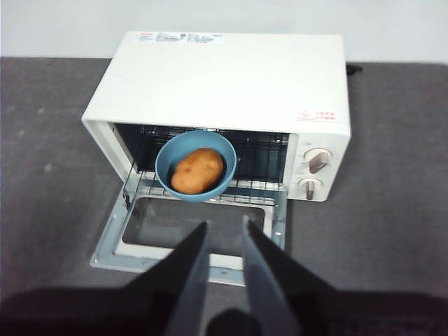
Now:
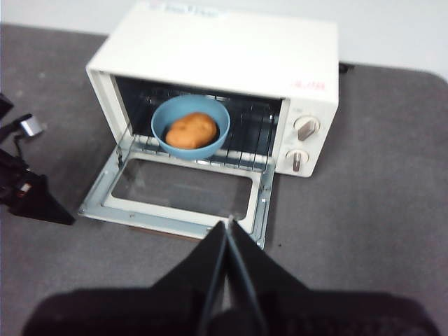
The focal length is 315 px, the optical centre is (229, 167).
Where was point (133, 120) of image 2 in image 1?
[137, 157]
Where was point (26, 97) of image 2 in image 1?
[28, 137]
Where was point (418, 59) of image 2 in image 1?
[430, 54]
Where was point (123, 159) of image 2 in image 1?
[131, 200]
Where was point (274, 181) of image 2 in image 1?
[288, 208]
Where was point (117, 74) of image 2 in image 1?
[115, 122]
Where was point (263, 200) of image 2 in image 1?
[278, 233]
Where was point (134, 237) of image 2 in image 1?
hidden
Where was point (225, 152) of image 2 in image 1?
[234, 182]
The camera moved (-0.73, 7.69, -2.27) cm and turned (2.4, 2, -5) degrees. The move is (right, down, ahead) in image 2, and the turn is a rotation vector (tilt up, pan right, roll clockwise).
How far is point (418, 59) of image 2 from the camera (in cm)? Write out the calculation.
Same point in image 1: (430, 54)
Lens distortion: small
Corrected for the turn = (430, 54) rotated by (-2.4, -2, 5) degrees = (421, 88)
Disparity in y = 88 - 59 = 29 px
Pixels from centre = 88 - 167 = -79 px
Depth = (focal length × move down - pixels from centre × move ahead) / disparity = (315 × 7.69 - (-79) × (-2.27)) / 29 = (2422.35 - 179.33) / 29 = 2243.02 / 29 = 77.3 cm
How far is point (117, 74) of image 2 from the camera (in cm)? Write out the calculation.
Same point in image 1: (115, 122)
Lens distortion: small
Corrected for the turn = (115, 122) rotated by (-2.4, -2, 5) degrees = (107, 125)
Disparity in y = 125 - 74 = 51 px
Pixels from centre = 125 - 167 = -42 px
Depth = (focal length × move down - pixels from centre × move ahead) / disparity = (315 × 7.69 - (-42) × (-2.27)) / 51 = (2422.35 - 95.34) / 51 = 2327.01 / 51 = 45.6 cm
